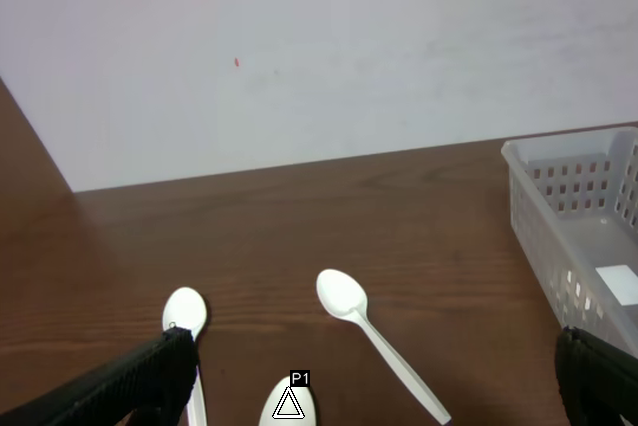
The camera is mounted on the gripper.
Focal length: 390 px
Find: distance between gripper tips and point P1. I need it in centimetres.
19.6
